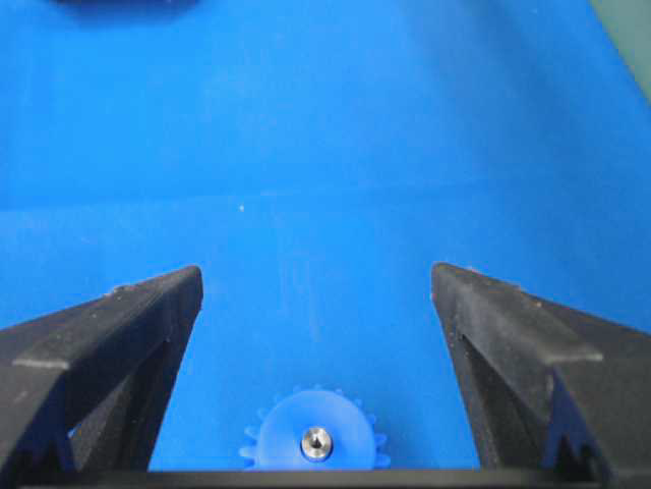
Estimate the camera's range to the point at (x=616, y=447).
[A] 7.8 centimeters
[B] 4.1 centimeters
[A]
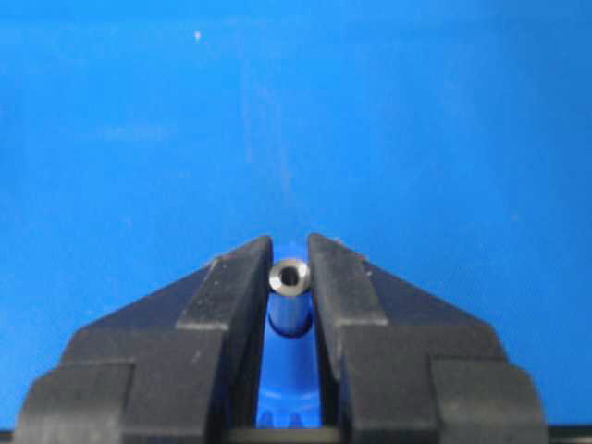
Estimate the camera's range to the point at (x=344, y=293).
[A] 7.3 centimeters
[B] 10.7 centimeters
[B]
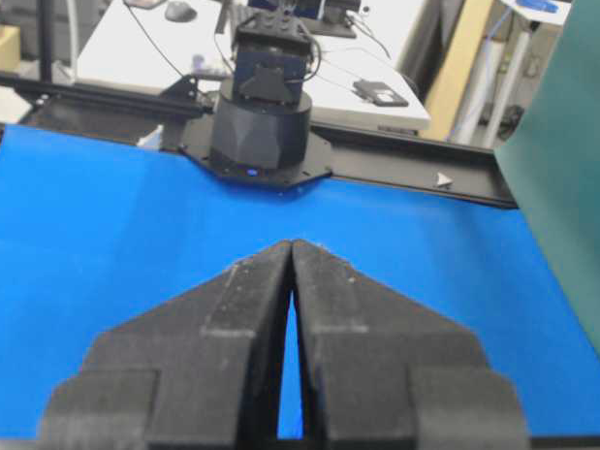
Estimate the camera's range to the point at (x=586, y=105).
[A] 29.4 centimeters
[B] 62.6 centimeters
[B]
